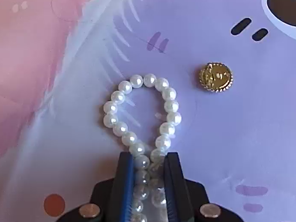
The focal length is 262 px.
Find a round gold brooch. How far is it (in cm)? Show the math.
Position in the image: (215, 77)
Edges: (197, 76), (233, 76)
Size in pixels = 233 - 197 = 36 px
Actual size ≈ 2.1 cm
Depth = focal length * actual size / size in pixels = 262 * 2.1 / 36 = 15.3 cm
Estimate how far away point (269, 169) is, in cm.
12.6
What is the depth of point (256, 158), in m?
0.129
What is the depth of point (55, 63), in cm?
16.9
